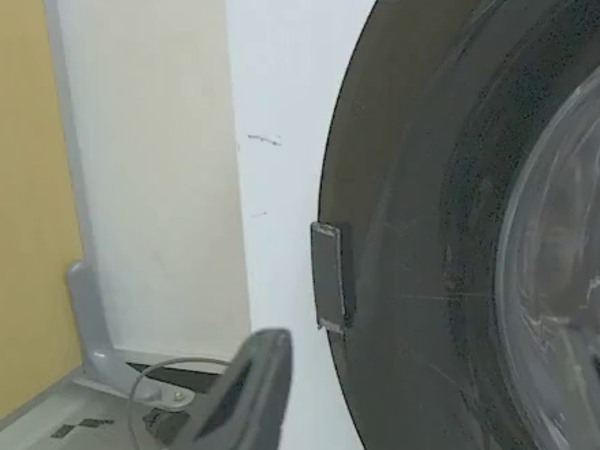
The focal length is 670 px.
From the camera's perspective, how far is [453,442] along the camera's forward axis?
1.259 feet

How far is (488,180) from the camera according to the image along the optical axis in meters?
0.352

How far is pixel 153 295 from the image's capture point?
1.123 metres

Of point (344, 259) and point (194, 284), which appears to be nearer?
point (344, 259)

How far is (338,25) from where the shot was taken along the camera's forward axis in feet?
1.191

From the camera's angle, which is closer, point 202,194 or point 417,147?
point 417,147

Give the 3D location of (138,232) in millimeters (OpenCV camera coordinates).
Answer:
(-245, 16, 1094)

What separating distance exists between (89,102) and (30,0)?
0.147 metres

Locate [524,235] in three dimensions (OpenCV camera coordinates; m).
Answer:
(0.129, 0.005, 0.376)

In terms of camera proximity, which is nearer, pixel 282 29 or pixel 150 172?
pixel 282 29

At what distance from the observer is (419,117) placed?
33.4cm

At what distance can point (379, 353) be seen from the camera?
38.0cm

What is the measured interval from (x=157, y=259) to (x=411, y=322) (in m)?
0.777

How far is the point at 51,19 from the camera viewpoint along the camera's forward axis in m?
1.018

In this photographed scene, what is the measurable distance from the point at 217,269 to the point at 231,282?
2.9 centimetres

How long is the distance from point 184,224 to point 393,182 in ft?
2.446

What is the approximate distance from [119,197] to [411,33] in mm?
833

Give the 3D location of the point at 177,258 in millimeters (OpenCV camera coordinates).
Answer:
(-187, 56, 1084)

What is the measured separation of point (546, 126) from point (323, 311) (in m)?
0.158

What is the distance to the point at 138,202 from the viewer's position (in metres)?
1.078

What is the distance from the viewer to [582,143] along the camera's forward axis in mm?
351
